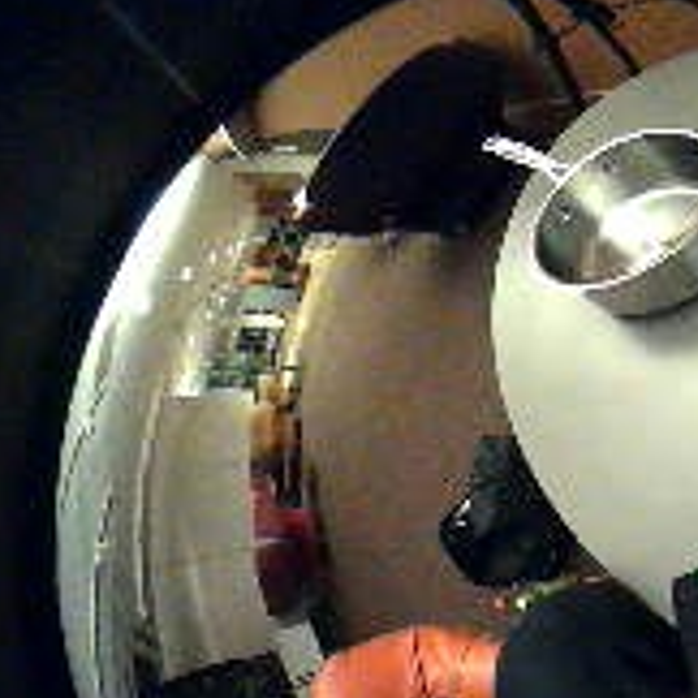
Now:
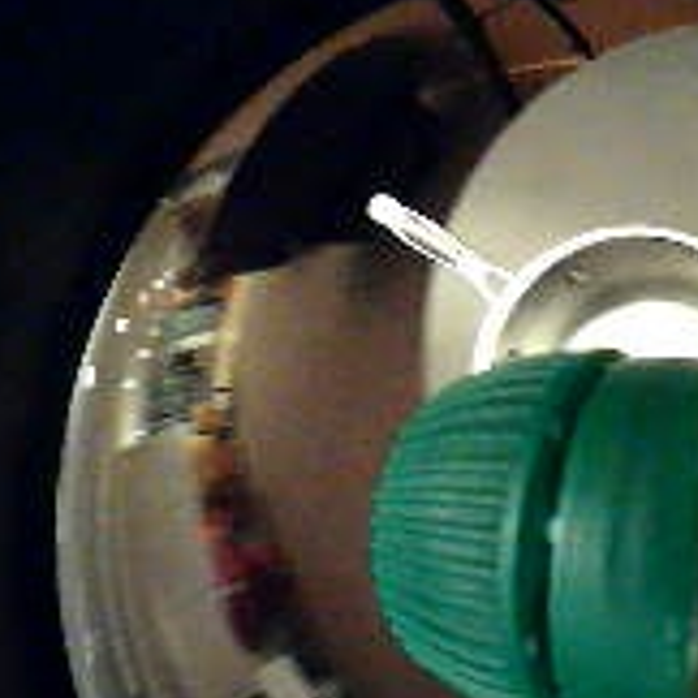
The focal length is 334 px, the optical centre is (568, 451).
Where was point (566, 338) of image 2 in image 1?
[602, 219]
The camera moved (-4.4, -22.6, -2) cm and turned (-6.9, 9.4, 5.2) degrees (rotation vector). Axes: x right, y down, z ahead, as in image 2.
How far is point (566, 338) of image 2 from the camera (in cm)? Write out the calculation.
In image 1: (602, 219)
Lens distortion: too large to triangulate
Depth ≈ 37.0 cm
